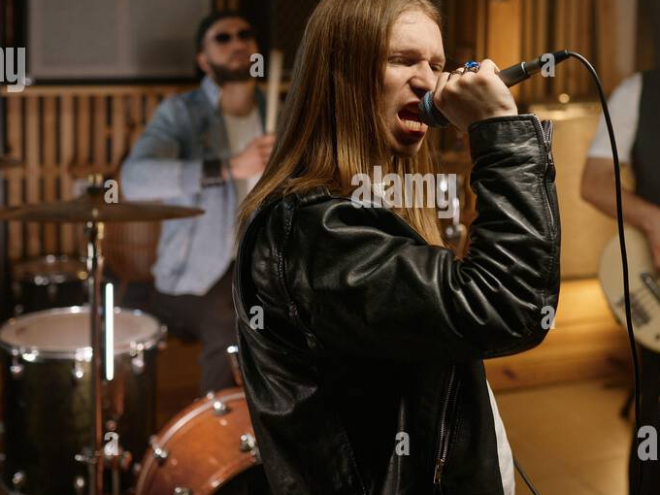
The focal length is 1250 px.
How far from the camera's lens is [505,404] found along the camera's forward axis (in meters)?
5.55

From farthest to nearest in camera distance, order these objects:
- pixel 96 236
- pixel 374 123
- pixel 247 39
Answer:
pixel 247 39, pixel 96 236, pixel 374 123

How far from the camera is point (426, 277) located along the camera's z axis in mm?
1733

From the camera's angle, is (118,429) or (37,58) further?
(37,58)

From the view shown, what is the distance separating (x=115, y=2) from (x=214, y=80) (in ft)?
2.54

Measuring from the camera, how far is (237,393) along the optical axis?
135 inches

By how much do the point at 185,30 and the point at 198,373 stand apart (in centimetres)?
150

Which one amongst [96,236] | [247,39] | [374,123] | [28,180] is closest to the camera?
[374,123]

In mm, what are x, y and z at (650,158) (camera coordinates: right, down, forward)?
(1006, -279, 3861)

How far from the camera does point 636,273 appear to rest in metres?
3.83

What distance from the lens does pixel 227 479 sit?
10.3 ft

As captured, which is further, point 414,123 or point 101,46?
point 101,46

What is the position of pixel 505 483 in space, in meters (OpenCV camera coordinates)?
(0.29, 0.39, 2.03)

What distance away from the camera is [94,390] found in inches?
135

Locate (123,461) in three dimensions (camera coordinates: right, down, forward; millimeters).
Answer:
(-606, 631, 3725)

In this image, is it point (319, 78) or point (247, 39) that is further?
point (247, 39)

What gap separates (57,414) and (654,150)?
2.03 meters

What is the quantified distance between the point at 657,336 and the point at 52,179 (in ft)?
9.90

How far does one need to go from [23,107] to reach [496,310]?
425cm

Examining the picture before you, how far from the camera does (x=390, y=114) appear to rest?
193 centimetres

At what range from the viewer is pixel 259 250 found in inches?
73.6

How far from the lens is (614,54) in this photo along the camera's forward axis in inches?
249

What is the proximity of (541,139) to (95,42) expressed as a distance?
3.81 m
